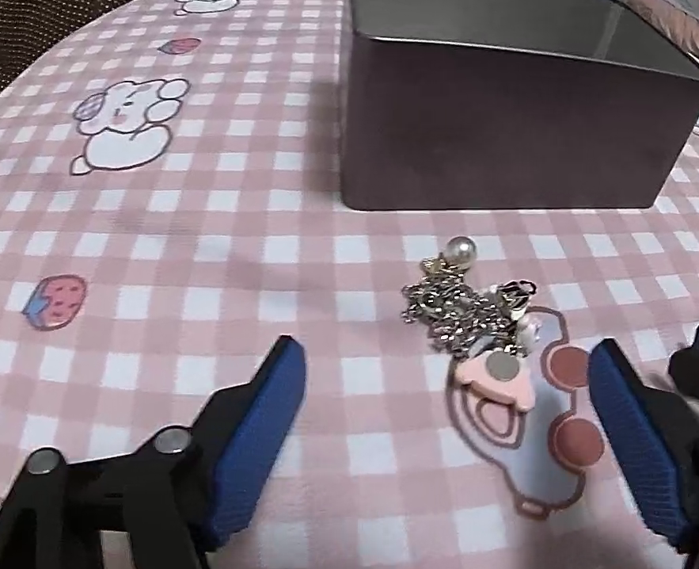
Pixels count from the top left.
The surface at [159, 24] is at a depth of 284 millimetres.
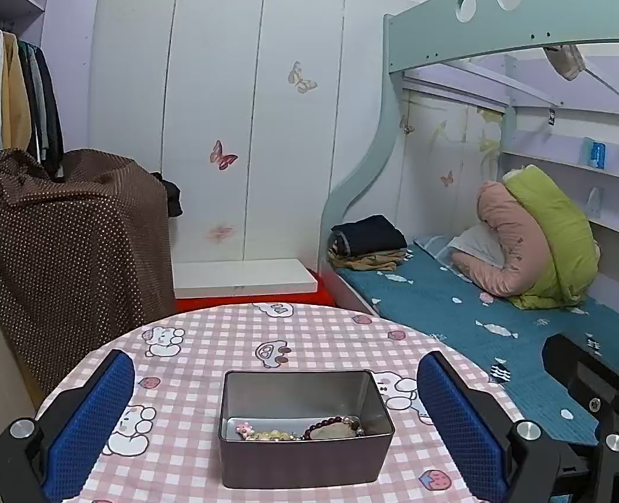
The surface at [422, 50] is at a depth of 1293 millimetres.
